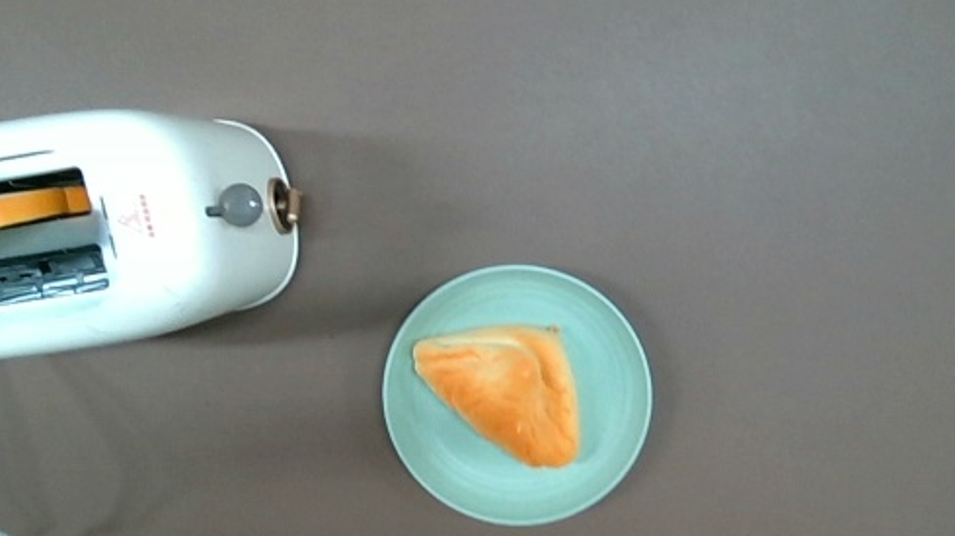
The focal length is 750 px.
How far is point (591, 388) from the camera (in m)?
0.571
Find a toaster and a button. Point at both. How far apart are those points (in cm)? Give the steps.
Toaster: pixel (178, 254), depth ~ 40.8 cm
Button: pixel (281, 205), depth ~ 51.9 cm
Gap across the image ~ 5.0 cm
Depth gap = 51.9 - 40.8 = 11.1 cm
Total distance = sqrt(gap across the image**2 + depth gap**2) = sqrt(5.0**2 + 11.1**2) = 12.2 cm
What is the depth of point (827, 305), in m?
0.556
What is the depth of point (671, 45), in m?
0.528
